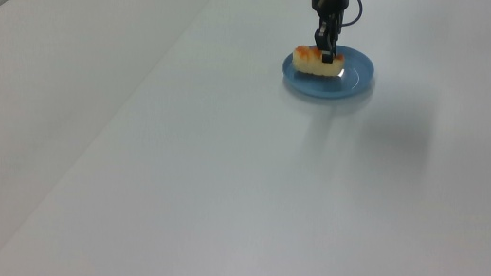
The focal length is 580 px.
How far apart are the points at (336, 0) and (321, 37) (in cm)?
7.8
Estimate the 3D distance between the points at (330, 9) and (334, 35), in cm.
6.7
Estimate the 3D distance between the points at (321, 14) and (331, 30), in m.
0.047
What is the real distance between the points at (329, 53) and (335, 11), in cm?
10.5
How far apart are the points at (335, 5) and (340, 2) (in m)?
0.013
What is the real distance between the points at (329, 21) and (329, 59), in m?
0.100
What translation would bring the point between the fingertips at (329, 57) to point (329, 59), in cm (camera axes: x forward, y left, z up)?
-2.7, 0.5, -0.6
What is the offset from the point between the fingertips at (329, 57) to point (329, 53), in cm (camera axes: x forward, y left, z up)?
-3.6, 0.7, 0.5
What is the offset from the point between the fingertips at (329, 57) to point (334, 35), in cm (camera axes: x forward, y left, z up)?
-6.4, 0.3, 4.0
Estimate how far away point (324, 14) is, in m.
1.155
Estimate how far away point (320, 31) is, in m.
1.158
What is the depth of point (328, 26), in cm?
116.4
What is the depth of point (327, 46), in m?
1.185
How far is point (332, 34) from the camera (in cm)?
119.3
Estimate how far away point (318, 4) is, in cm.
115.0
